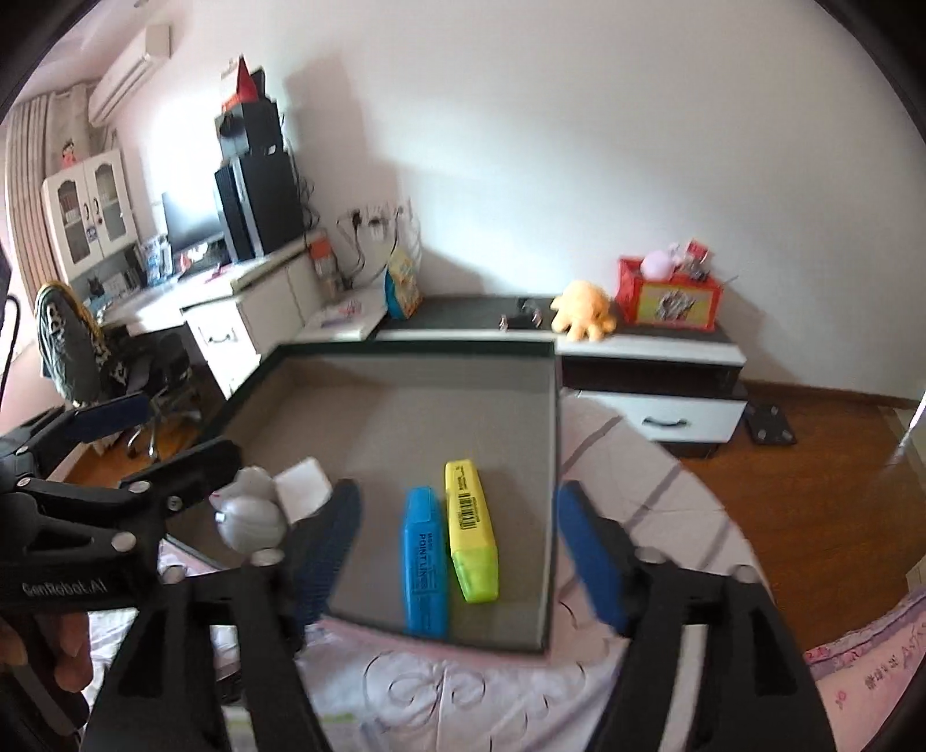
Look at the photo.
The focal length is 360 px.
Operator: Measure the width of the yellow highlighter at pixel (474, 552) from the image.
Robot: approx. 1.0 inches
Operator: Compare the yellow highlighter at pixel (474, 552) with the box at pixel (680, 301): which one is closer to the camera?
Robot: the yellow highlighter
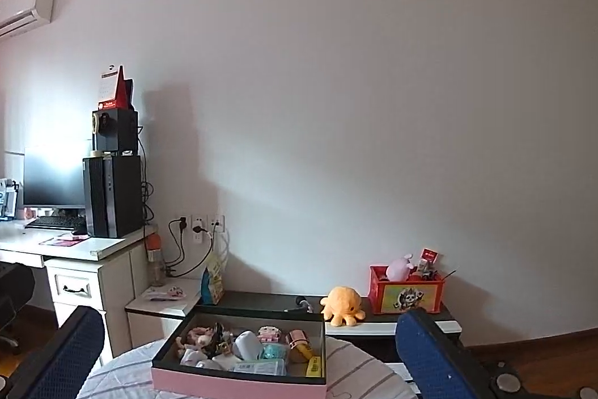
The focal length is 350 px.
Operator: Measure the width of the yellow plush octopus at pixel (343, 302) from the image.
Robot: approx. 6.2 inches
